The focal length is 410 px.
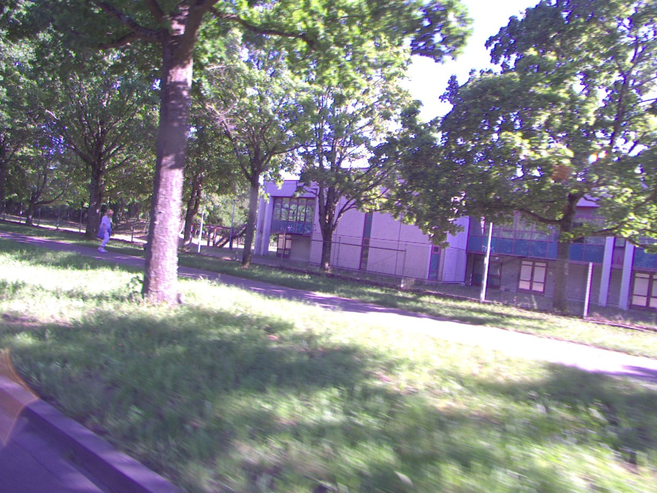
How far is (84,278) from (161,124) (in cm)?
486

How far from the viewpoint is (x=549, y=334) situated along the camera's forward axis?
8.27 m

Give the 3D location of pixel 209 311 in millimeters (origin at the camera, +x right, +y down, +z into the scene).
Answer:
(-1916, 1010, 6645)

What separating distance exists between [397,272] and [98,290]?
23761 millimetres

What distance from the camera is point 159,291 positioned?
255 inches

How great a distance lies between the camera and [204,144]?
2113 cm

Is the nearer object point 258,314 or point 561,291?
point 258,314

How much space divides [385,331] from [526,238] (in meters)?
29.0

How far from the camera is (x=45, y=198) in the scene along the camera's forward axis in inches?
1500

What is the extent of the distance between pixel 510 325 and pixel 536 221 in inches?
328

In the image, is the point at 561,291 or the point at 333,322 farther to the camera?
the point at 561,291

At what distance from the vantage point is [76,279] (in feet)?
30.5

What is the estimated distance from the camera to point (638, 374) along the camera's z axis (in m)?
5.82

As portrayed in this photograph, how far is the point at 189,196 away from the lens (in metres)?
26.0

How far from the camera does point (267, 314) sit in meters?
6.88

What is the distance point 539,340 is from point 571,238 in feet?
20.6

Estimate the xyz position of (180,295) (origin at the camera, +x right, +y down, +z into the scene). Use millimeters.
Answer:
(-2938, 942, 8232)

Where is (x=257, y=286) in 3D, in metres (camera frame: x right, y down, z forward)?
(-1.97, 1.07, 11.38)

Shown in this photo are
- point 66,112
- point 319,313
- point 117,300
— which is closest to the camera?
point 117,300

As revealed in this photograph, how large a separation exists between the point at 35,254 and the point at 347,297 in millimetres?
9581

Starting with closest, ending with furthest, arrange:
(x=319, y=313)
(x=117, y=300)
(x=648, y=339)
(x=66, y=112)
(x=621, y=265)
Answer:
(x=117, y=300) < (x=319, y=313) < (x=648, y=339) < (x=66, y=112) < (x=621, y=265)

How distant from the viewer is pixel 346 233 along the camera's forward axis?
3222cm
